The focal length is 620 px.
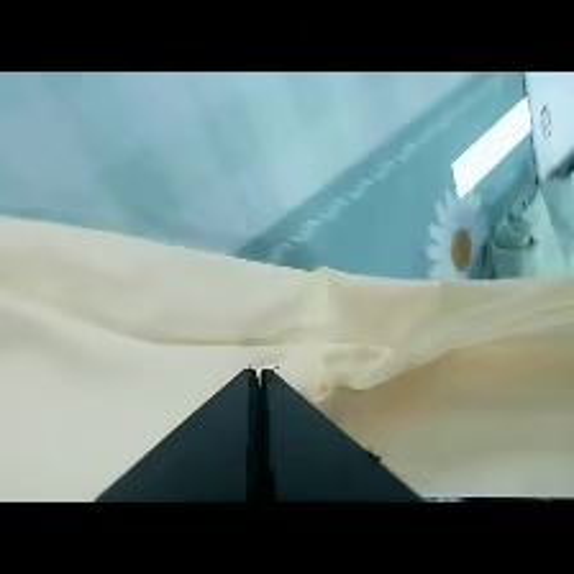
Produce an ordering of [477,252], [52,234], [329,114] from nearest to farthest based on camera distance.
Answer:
1. [52,234]
2. [329,114]
3. [477,252]

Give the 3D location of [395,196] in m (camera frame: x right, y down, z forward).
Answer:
(0.103, -0.081, 0.494)

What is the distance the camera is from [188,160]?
0.352m

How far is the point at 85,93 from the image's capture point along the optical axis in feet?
0.994

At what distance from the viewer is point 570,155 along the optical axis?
2.300 ft

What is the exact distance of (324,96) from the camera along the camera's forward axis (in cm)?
42.2

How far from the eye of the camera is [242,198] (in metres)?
0.384

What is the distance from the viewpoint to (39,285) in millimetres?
303

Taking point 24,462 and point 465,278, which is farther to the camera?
point 465,278

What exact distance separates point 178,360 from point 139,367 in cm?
2.6

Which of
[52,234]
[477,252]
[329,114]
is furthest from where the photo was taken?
[477,252]

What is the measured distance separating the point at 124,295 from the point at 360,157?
0.218 metres

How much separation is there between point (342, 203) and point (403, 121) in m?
0.095

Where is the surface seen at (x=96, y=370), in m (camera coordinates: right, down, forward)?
(-0.091, 0.039, 0.326)

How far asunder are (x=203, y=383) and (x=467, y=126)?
0.350 metres

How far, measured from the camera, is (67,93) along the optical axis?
0.296 meters

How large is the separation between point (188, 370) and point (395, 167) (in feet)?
0.793

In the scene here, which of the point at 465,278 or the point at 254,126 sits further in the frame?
the point at 465,278

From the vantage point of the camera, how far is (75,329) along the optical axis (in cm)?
31.7

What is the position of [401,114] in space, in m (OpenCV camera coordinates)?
(0.105, -0.144, 0.483)

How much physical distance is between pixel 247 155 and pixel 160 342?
12.7cm

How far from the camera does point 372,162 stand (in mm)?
469

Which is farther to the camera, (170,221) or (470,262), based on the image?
(470,262)
